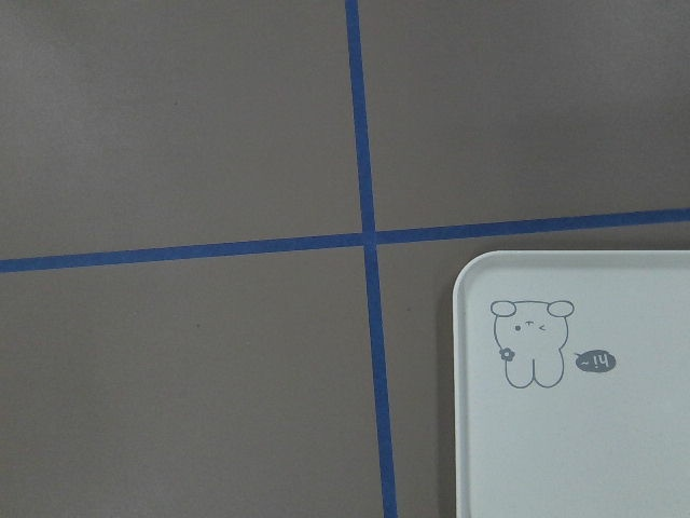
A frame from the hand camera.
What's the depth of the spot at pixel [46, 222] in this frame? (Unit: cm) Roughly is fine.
39
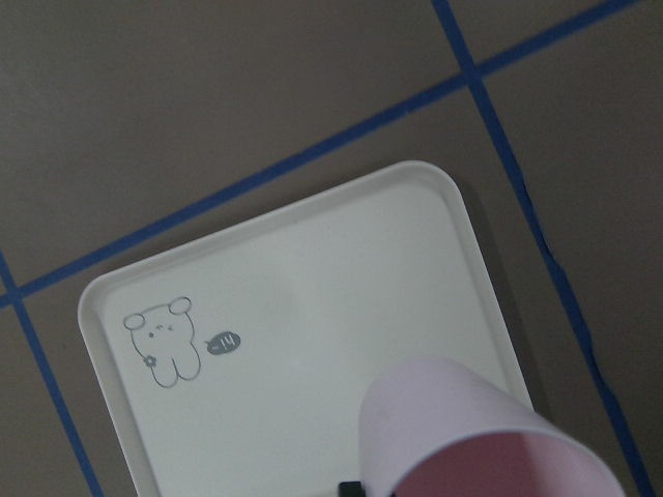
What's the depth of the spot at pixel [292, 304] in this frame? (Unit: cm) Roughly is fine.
35
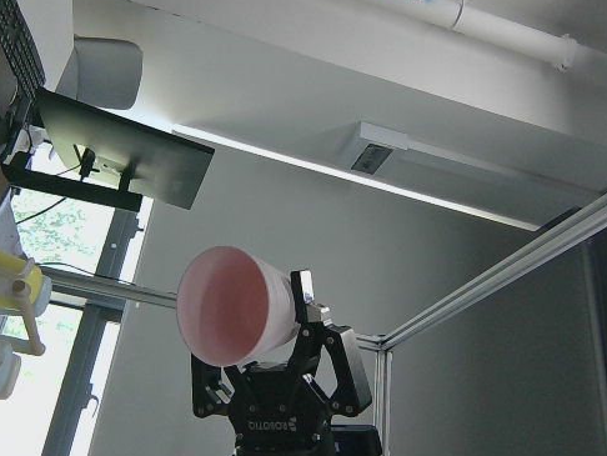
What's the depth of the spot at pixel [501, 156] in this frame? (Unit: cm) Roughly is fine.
281
